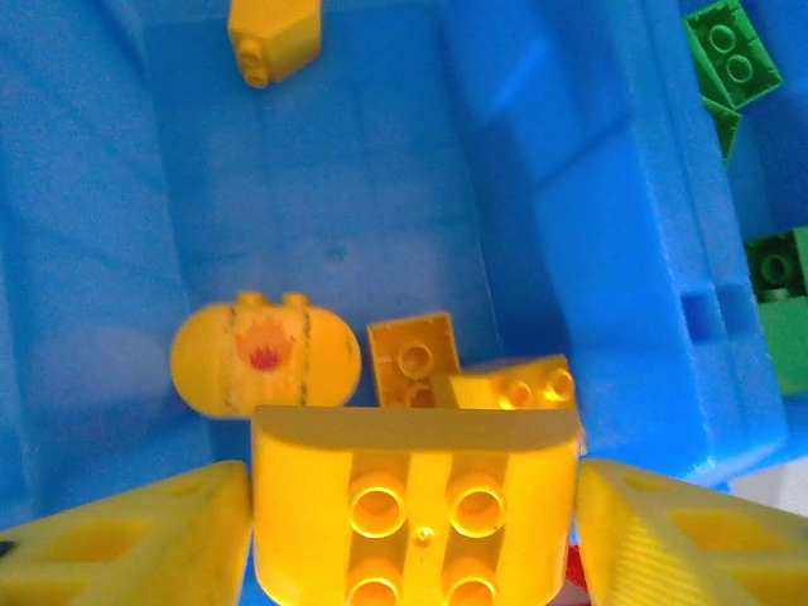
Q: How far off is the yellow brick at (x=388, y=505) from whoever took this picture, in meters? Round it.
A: 0.08
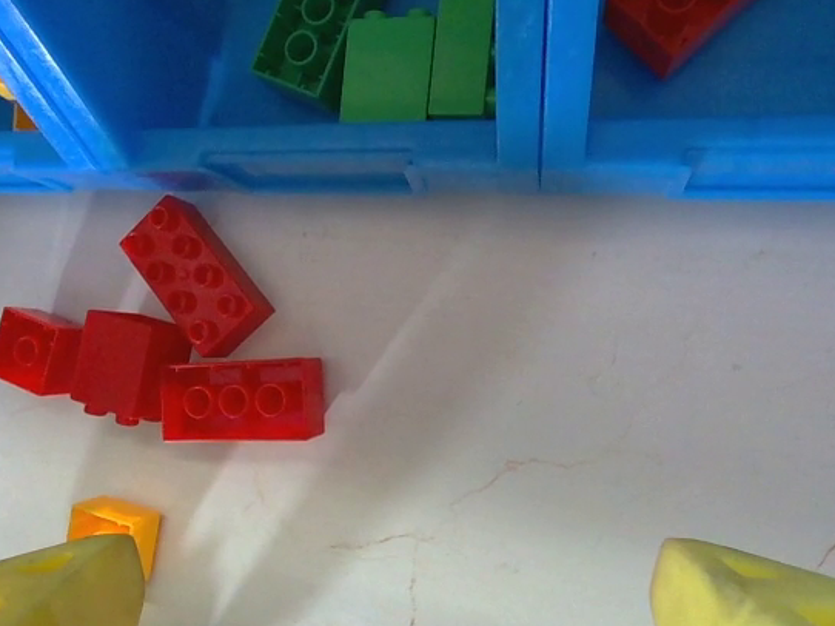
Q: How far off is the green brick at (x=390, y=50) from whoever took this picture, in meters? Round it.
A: 0.21
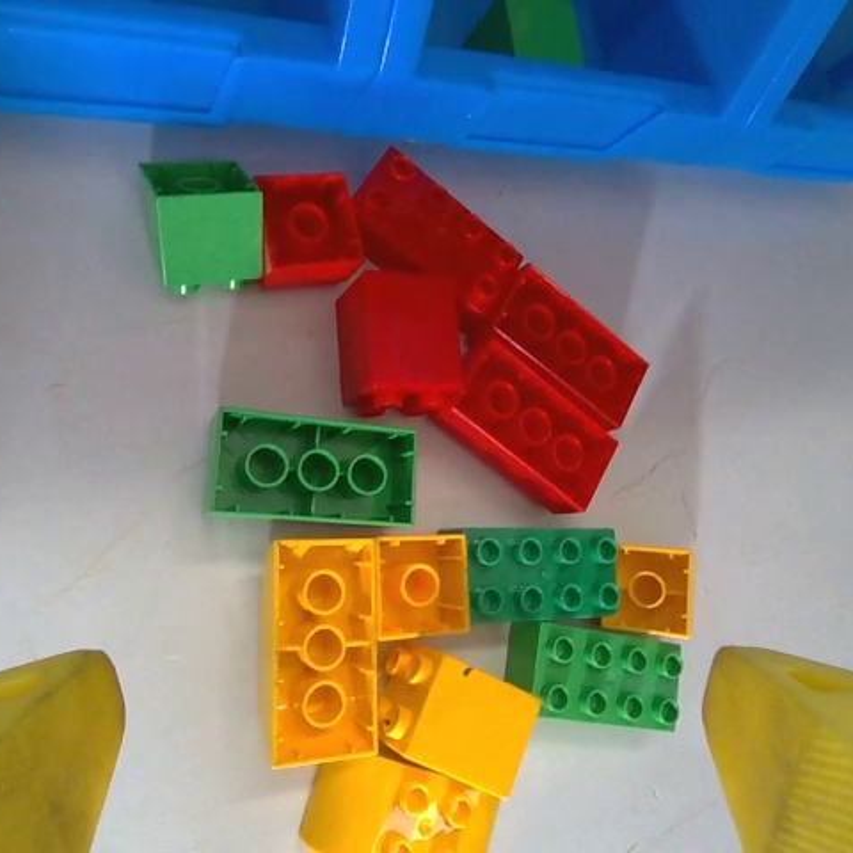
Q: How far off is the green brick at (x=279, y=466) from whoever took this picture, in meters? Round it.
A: 0.21
